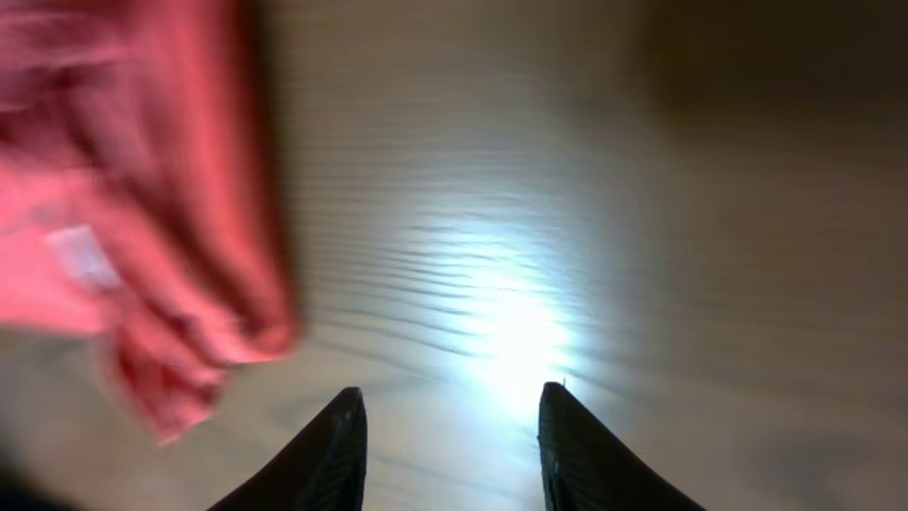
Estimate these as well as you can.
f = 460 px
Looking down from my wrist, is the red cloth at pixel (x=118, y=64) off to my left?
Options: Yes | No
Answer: Yes
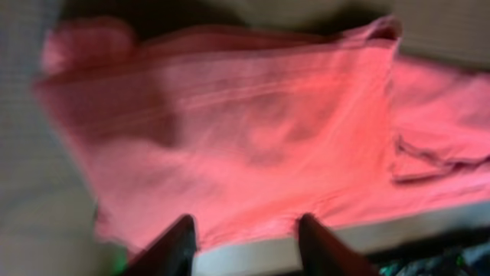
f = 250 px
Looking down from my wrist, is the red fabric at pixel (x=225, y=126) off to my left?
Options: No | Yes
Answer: Yes
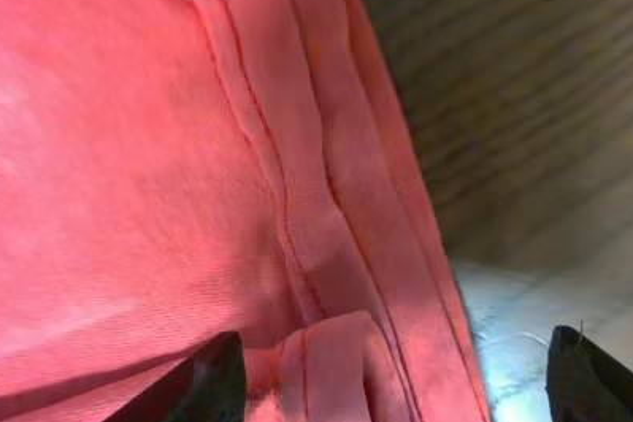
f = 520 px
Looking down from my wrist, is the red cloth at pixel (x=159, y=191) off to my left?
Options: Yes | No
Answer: Yes
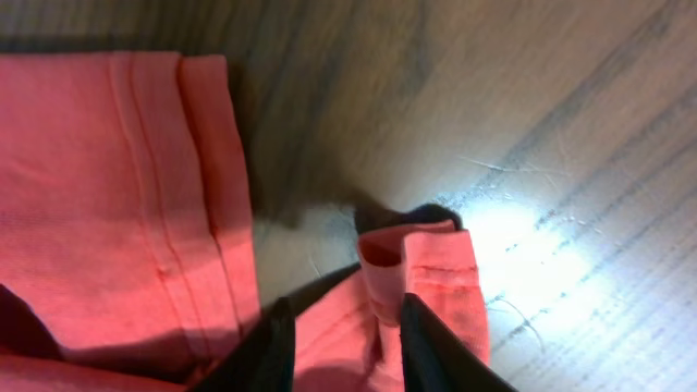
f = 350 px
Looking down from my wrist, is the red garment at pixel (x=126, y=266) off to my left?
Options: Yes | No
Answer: Yes
